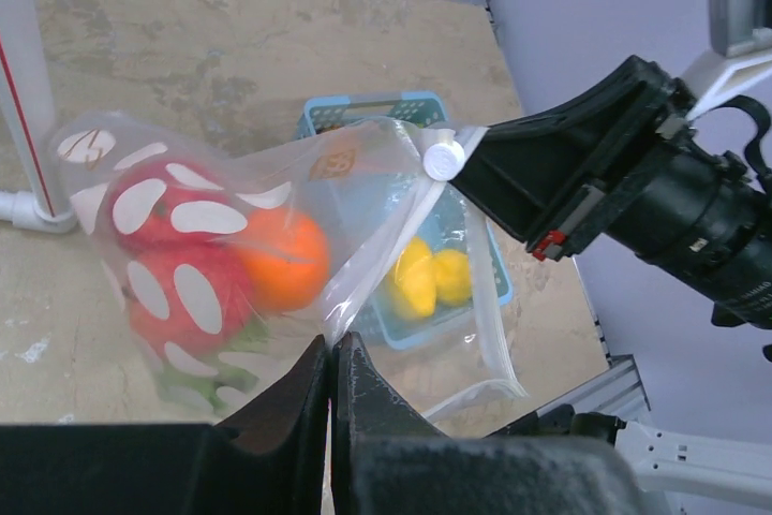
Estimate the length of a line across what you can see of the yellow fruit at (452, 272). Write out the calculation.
Actual span ≈ 7.3 cm
Edges: (451, 249), (454, 305)
Span in the image = √((454 - 451)² + (305 - 249)²) = 56 px
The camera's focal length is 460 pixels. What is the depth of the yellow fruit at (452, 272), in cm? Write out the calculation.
Distance = focal length · actual span / span in the image = 460 · 7.3 / 56 = 60.0 cm
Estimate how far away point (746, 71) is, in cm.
19.2
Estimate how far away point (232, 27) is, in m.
0.59
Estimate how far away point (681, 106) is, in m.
0.20
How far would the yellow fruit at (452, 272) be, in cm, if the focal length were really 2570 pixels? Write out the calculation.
Distance = focal length · actual span / span in the image = 2570 · 7.3 / 56 = 335.0 cm
